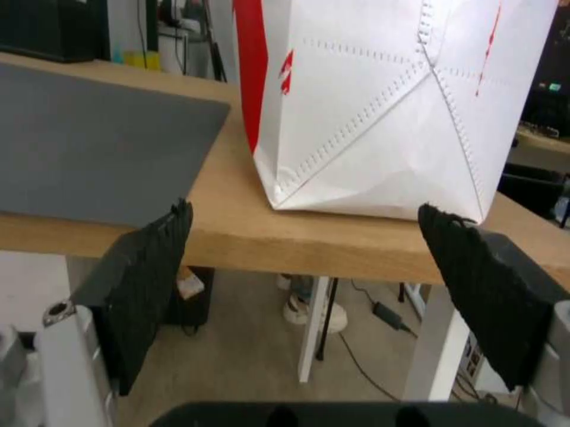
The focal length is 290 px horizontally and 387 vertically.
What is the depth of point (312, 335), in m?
1.033
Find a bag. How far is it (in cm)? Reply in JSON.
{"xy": [380, 107], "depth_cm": 20.4}
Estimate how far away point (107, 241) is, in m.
0.183
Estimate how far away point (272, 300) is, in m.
1.381
